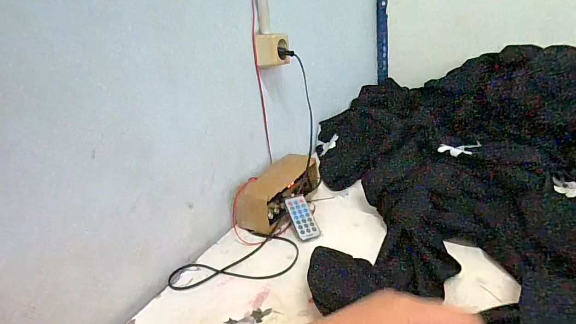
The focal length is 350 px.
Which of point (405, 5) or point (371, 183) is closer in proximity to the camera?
point (371, 183)

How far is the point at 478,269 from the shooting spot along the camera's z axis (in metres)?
0.489

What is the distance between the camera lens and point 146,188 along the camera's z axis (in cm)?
48.9

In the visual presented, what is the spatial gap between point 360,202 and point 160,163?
37.1 centimetres

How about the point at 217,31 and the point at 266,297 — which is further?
the point at 217,31

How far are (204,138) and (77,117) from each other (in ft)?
0.691

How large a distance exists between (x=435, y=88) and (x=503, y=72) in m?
0.164

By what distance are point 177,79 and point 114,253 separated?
0.259 metres

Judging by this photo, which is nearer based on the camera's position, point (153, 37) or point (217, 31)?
point (153, 37)

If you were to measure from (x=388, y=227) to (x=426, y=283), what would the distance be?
0.138m

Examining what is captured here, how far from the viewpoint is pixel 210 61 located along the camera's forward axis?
567 mm

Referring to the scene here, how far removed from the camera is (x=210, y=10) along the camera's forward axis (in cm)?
55.6

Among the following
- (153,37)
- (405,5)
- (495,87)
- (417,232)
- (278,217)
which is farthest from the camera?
(405,5)

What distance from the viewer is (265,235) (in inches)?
23.67

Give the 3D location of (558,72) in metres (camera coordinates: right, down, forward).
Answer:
(0.607, -0.201, 0.774)

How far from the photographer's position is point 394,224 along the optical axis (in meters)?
0.583

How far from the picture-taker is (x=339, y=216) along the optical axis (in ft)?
2.101

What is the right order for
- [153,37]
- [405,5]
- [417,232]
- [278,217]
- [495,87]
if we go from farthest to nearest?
[405,5] → [495,87] → [278,217] → [417,232] → [153,37]

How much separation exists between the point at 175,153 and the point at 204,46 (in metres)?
0.178

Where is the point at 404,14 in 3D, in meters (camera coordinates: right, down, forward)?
(0.390, -0.495, 1.161)

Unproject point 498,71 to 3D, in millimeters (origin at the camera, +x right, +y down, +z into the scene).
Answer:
(557, -240, 912)

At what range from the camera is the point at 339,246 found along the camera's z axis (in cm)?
55.9

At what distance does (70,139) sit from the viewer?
37.6cm
